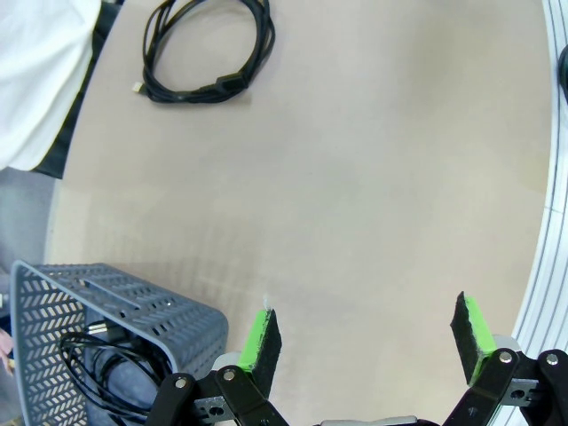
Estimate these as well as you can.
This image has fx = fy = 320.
the surface at (549,160) depth value:
26.2 centimetres
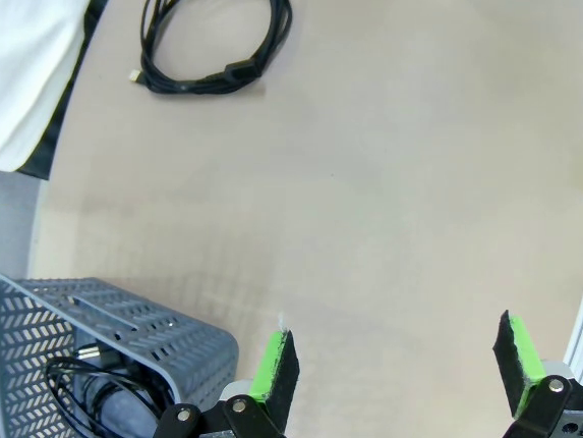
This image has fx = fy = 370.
the surface at (132,297) depth value:
33.8 centimetres
